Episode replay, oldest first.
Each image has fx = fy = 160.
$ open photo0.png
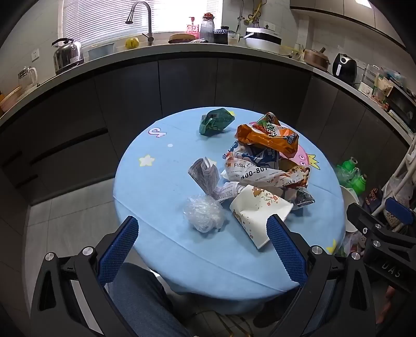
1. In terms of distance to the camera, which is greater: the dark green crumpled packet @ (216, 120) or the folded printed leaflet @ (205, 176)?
The dark green crumpled packet
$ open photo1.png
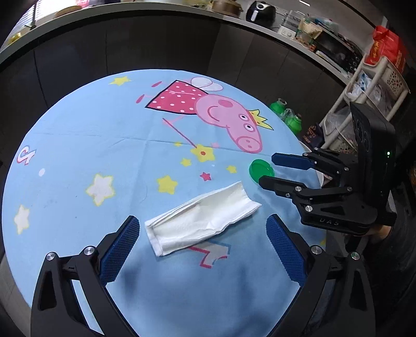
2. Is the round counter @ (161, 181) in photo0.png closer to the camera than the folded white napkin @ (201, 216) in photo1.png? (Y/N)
N
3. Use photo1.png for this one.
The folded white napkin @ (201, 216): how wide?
4.2 cm
